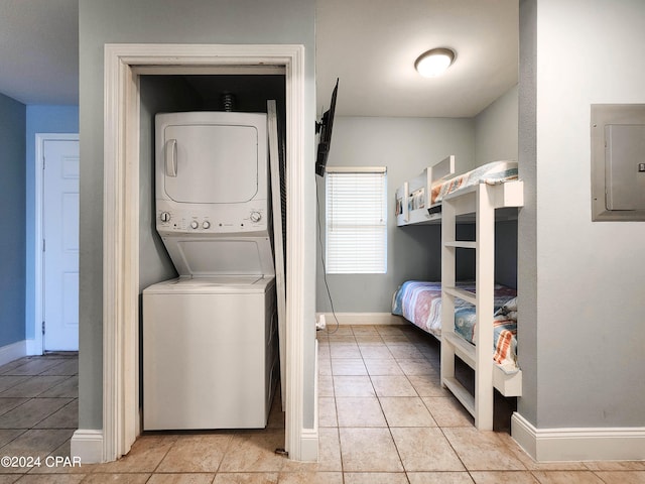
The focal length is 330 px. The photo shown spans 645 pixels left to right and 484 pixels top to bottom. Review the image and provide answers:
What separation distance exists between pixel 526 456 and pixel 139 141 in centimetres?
242

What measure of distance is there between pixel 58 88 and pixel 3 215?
1.20 metres

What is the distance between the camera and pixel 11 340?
2.91 meters

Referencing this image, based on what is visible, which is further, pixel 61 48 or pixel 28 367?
pixel 28 367

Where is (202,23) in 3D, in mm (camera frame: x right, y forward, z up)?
(-546, 1477, 989)

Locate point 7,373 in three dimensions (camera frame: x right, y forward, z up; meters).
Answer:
(-2.50, 2.59, -1.05)

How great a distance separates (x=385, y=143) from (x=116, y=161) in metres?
3.05

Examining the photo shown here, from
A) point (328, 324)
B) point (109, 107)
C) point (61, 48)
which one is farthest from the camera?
point (328, 324)

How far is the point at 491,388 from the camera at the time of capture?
1.74m

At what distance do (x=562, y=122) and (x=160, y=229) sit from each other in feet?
6.82

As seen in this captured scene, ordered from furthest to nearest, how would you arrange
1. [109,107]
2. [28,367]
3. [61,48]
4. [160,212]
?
[28,367], [61,48], [160,212], [109,107]

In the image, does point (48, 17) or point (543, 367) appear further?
point (48, 17)

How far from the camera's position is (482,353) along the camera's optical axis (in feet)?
5.70

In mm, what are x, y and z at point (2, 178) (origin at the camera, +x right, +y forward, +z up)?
(-2756, 2807, 542)

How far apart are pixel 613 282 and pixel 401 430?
4.08 feet

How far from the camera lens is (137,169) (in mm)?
1608

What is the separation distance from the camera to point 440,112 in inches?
148

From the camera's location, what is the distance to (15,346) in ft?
9.65

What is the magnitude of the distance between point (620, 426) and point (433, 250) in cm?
251

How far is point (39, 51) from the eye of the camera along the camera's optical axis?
2.21 m

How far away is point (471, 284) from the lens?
331 cm

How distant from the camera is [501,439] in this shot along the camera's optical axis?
1.64 metres

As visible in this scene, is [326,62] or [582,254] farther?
[326,62]
